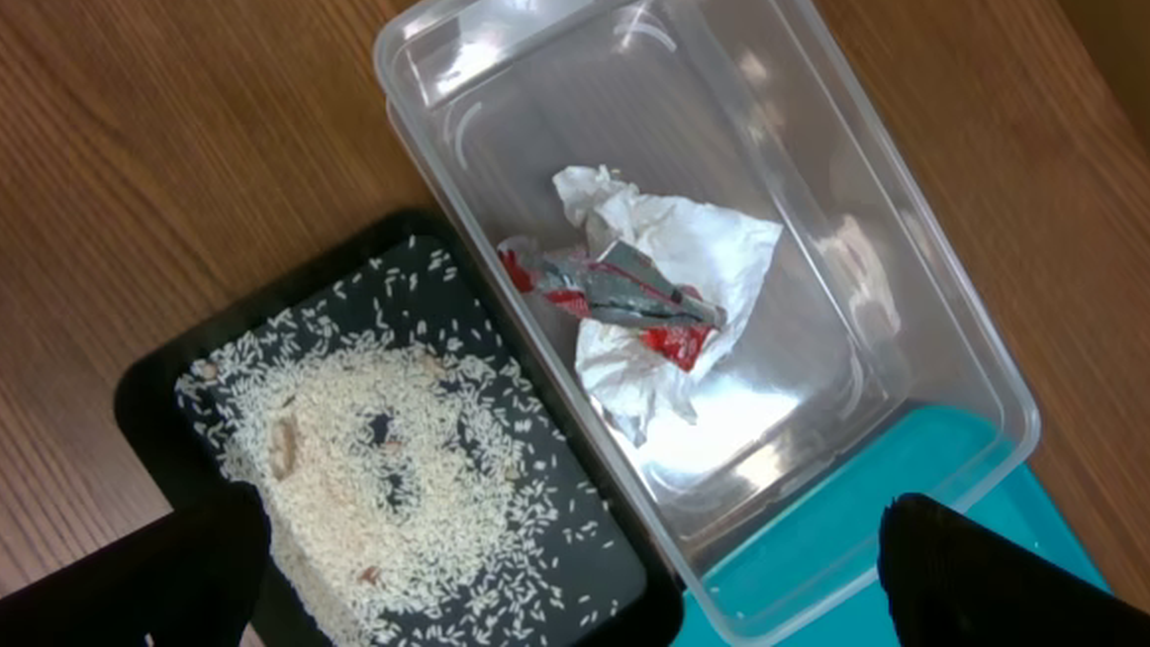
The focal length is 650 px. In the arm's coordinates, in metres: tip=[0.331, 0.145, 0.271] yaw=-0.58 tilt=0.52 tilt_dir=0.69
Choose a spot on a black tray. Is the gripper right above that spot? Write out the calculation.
Black tray: pixel (155, 422)
Spot straight below the gripper: (496, 370)
Offset right in the picture ≈ -0.181 m
Offset up in the picture ≈ -0.027 m
Picture right, in the arm's axes = (cos(yaw), sin(yaw)) = (cos(-0.58), sin(-0.58)) = (0.836, -0.548)
Picture up, in the arm's axes = (-sin(yaw), cos(yaw)) = (0.548, 0.836)
Move = offset right × picture right + offset up × picture up = -0.181 × (0.836, -0.548) + (-0.027) × (0.548, 0.836) = (-0.166, 0.077) m
New position = tip + move = (0.331, 0.145) + (-0.166, 0.077) = (0.165, 0.222) m
Distance to move = √((-0.166)² + 0.077²) = 0.183 m
Lined up (within 0.02 m)? 0.183 ≥ 0.02, so no
